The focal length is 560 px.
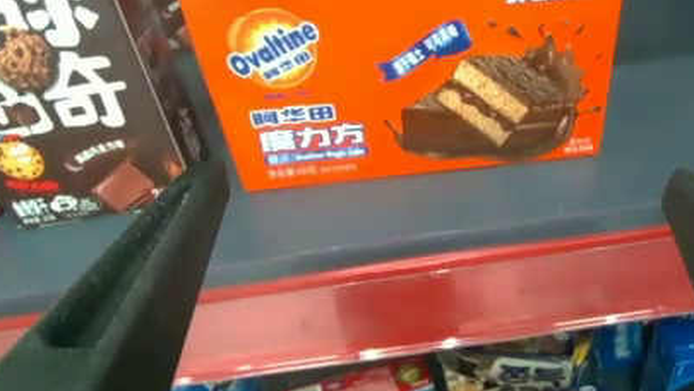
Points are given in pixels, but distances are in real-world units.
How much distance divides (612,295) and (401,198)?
10.2cm

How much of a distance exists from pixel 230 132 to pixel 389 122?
0.236ft

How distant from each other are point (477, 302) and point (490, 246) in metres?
0.024

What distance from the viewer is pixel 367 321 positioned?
0.768 feet

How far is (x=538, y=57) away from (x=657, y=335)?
40.1cm

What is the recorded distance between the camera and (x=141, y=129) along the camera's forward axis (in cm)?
25.7

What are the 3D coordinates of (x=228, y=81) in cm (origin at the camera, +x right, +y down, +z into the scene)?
(-4.9, -4.8, 24.4)

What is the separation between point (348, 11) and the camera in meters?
0.224

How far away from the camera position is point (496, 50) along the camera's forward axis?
23.0 cm

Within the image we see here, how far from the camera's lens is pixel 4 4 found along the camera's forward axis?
0.223 meters

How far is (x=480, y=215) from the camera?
24.0 cm

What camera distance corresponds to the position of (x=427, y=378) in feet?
1.801

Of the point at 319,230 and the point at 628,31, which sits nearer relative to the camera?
the point at 319,230

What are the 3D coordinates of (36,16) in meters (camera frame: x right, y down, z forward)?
(-0.117, -0.068, 0.226)

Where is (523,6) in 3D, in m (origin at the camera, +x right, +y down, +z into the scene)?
(0.070, -0.075, 0.219)

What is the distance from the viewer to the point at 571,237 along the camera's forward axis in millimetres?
228

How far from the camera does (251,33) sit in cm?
23.1

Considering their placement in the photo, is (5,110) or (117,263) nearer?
(117,263)

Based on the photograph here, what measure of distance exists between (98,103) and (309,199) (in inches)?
3.87

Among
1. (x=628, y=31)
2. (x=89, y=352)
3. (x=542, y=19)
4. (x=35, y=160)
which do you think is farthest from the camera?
(x=628, y=31)

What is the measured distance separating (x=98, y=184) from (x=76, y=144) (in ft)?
0.072

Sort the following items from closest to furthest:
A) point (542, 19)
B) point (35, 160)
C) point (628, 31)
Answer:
point (542, 19), point (35, 160), point (628, 31)
